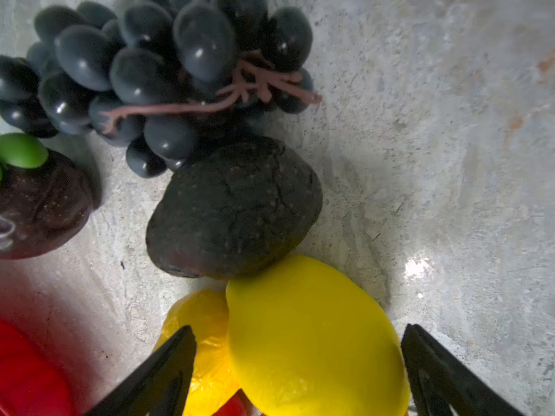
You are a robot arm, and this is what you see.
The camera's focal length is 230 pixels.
[request] Which is farther out, the crinkled yellow fruit at column 204, row 316 or the lemon at column 316, row 363?
A. the crinkled yellow fruit
B. the lemon
[reply] A.
[request] Guess how far the avocado at column 233, row 209 is from the lens.
A. 8.3 centimeters
B. 4.0 centimeters
[reply] A.
[request] Pick the nearer of the spot at column 38, row 200 and the spot at column 44, row 27.
A. the spot at column 38, row 200
B. the spot at column 44, row 27
[reply] B.
[request] Which is more close to camera, the spot at column 139, row 330 or the spot at column 161, row 146?
A. the spot at column 139, row 330
B. the spot at column 161, row 146
[reply] B.
[request] Any idea how far the spot at column 277, row 216 is from the crinkled yellow fruit at column 204, row 316?
A. 7.2 centimeters
B. 3.4 centimeters
C. 2.3 centimeters
D. 4.9 centimeters
[reply] A.
[request] The spot at column 277, row 216 is less than 5 centimeters from camera, true?
A. No
B. Yes
[reply] A.
